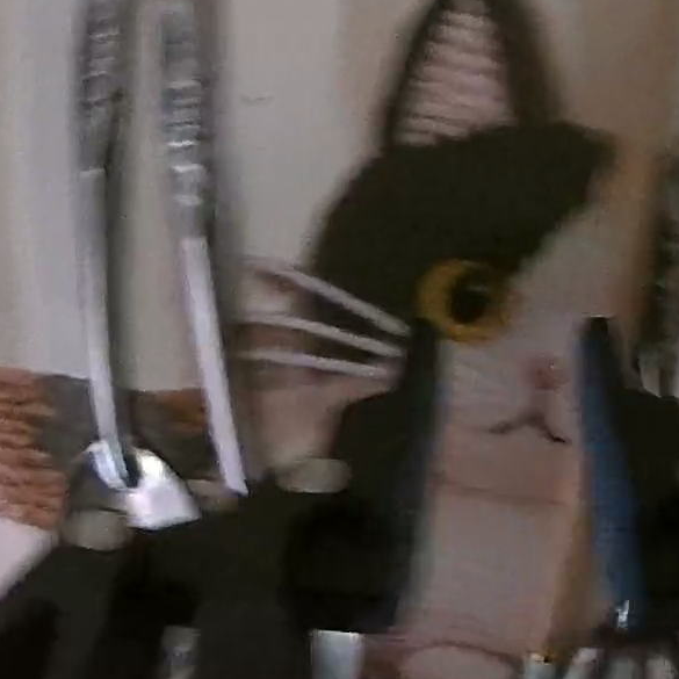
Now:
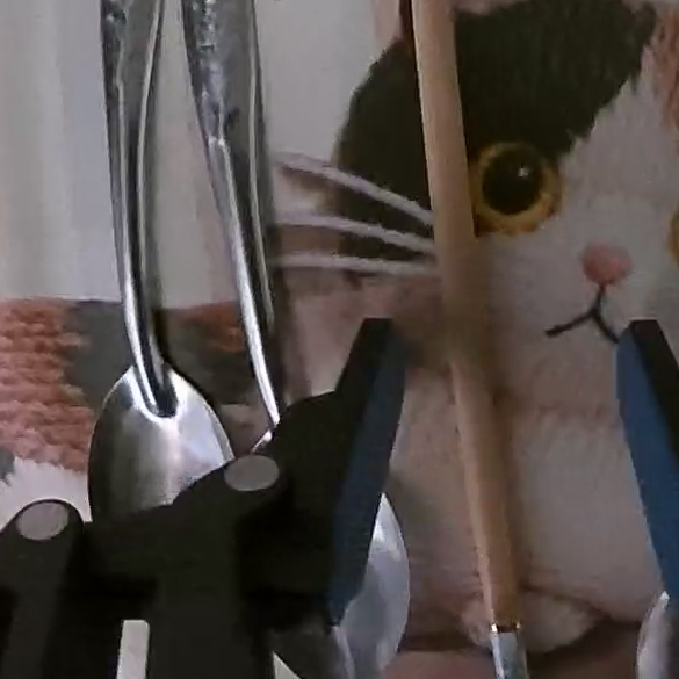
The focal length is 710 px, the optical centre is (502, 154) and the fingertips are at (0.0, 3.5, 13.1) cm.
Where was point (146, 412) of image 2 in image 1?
[112, 482]
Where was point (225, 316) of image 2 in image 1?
[191, 402]
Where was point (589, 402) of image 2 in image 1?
[525, 492]
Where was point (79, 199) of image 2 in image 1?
[46, 271]
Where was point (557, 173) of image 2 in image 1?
[511, 291]
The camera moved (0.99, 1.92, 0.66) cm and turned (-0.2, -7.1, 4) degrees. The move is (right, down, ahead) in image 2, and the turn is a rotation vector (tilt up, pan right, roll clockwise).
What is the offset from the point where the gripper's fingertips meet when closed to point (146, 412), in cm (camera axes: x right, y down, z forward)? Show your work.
Match in image 1: (112, 482)
Lens distortion: too large to triangulate
Depth by eye ≈ 11.6 cm
Right of the camera ≈ -6.7 cm
Down from the camera ≈ 4.9 cm
From the fingertips = (right, down, depth) - fingertips = (-6.7, 4.9, 11.6) - (0.0, 3.5, 13.1) = (-6.7, 1.4, -1.5) cm
Between the fingers? no
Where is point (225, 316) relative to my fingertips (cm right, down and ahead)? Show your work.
Match in image 1: (191, 402)
Lens distortion: too large to triangulate
Depth by eye ≈ 11.9 cm
Right of the camera ≈ -5.0 cm
Down from the camera ≈ 2.9 cm
From the fingertips = (right, down, depth) - fingertips = (-5.0, 2.9, 11.9) - (0.0, 3.5, 13.1) = (-5.0, -0.6, -1.2) cm
Between the fingers? maybe
